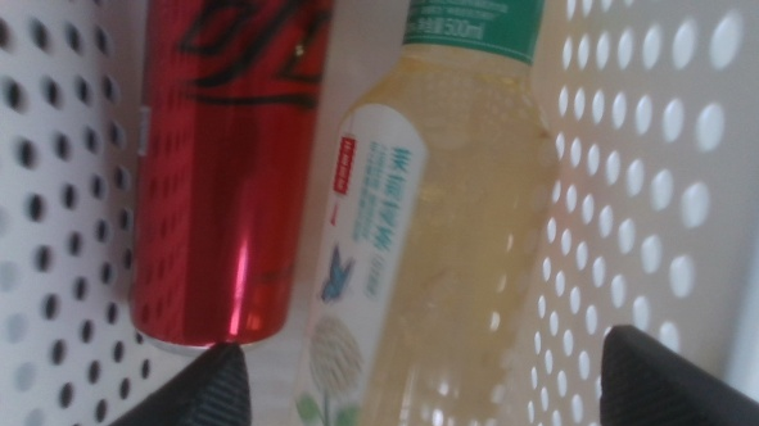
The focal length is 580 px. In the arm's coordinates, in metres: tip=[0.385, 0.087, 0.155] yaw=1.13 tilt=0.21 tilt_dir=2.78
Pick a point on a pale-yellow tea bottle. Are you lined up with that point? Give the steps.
Pale-yellow tea bottle: at (424, 244)
Spot straight below the gripper: (431, 297)
Gap right in the image ≈ -0.001 m
Gap up in the image ≈ 0.016 m
Image right, in the arm's axes = (cos(yaw), sin(yaw)) = (cos(1.13), sin(1.13)) = (0.427, 0.904)
Image up, in the arm's axes = (-sin(yaw), cos(yaw)) = (-0.904, 0.427)
Move = gap right × image right + gap up × image up = -0.001 × (0.427, 0.904) + 0.016 × (-0.904, 0.427) = (-0.015, 0.006) m
New position = tip + move = (0.385, 0.087) + (-0.015, 0.006) = (0.370, 0.093) m
Length of the move = √((-0.015)² + 0.006²) = 0.016 m
Lined up (within 0.02 m)? 0.016 < 0.02, so yes
